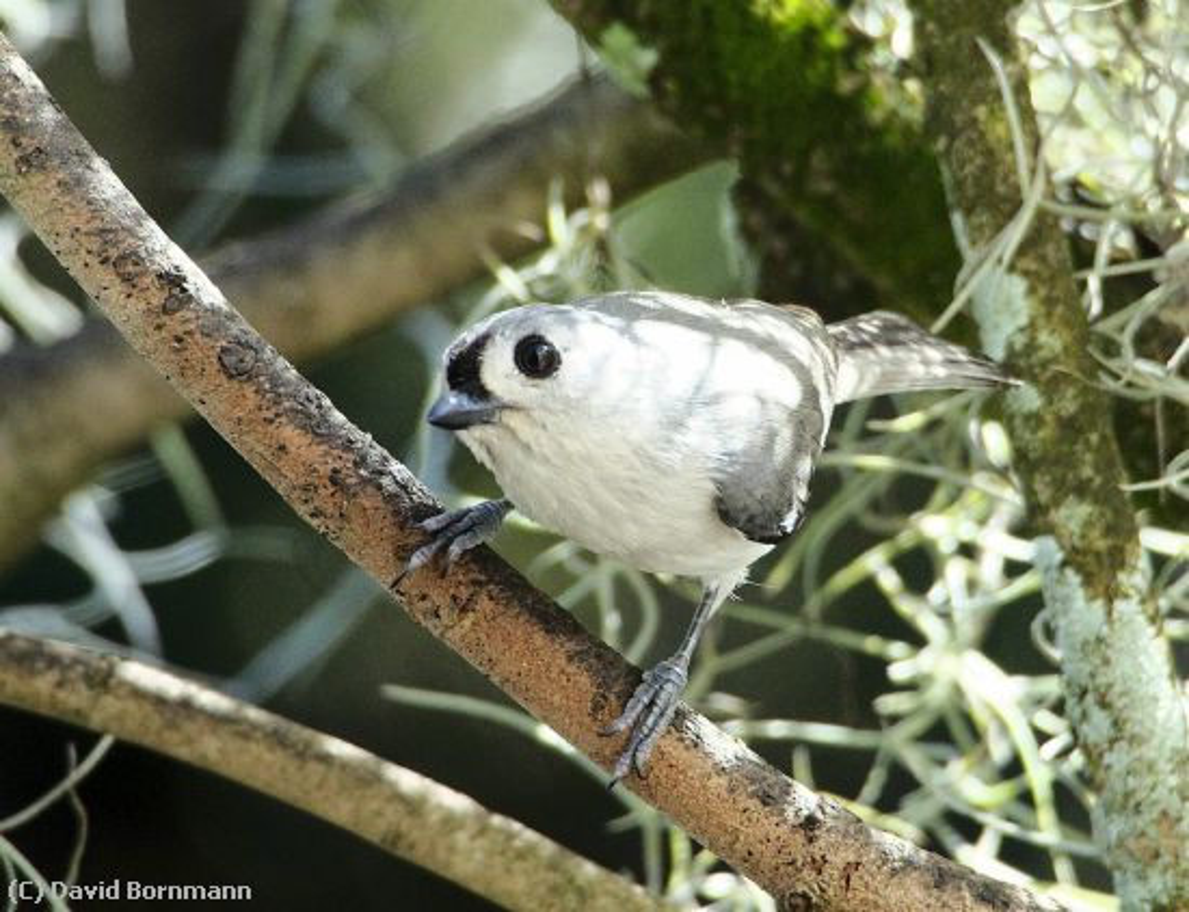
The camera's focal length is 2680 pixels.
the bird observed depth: 43.3 centimetres
